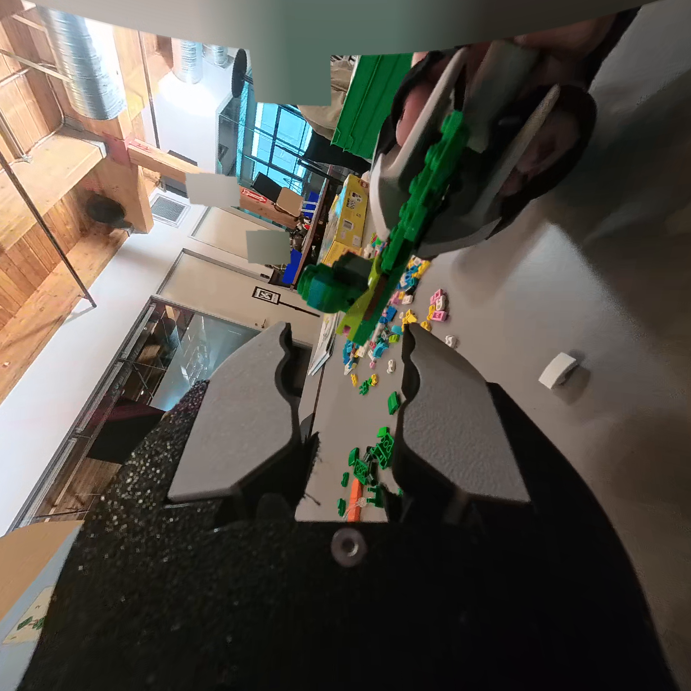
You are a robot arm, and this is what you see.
Which is at a greater distance from the camera, the spot at <429, 421> or the spot at <30, 272>?
Answer: It's the spot at <30, 272>.
What distance separates the spot at <273, 198> from the spot at <589, 562>? I need it in centimetres. Roughly is fine.
Answer: 311 centimetres
Would the spot at <230, 347> be farther from the viewpoint than the spot at <273, 198>?
Answer: yep
